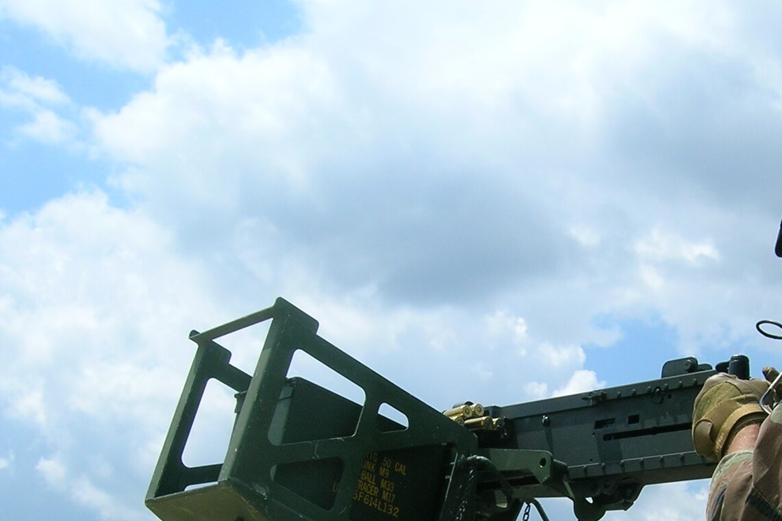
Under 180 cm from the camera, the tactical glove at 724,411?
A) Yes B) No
B
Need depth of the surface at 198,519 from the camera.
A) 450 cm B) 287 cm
B
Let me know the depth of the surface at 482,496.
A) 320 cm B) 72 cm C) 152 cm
A
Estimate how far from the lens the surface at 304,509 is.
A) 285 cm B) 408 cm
A
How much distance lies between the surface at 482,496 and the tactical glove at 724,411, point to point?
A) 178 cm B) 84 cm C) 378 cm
B
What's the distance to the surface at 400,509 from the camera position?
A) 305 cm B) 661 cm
A
